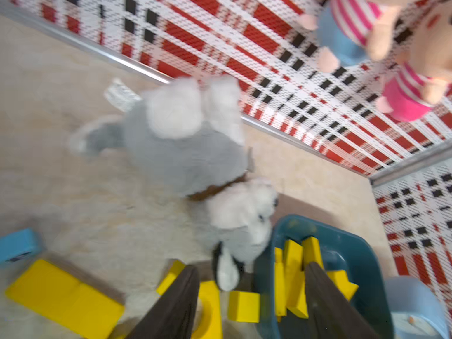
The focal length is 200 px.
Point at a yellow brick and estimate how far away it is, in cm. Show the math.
Position in the image: (243, 301)
Edges: (228, 305), (259, 307)
Size in the image = sqrt((259 - 228)**2 + (307 - 305)**2) = 31 px
Actual size ~ 4.0 cm
Depth = focal length * actual size / size in the image = 200 * 4.0 / 31 = 25.8 cm
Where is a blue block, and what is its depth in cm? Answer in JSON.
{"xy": [17, 246], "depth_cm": 17.0}
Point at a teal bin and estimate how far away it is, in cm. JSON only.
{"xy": [348, 254], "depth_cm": 39.7}
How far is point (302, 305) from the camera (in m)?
0.273
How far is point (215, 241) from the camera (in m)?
0.222
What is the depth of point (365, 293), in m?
0.364
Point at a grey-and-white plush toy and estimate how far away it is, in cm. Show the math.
Position in the image: (180, 135)
Edges: (139, 101), (270, 223)
Size in the image = sqrt((270 - 139)**2 + (223 - 101)**2) = 179 px
Actual size ~ 20.4 cm
Depth = focal length * actual size / size in the image = 200 * 20.4 / 179 = 22.8 cm
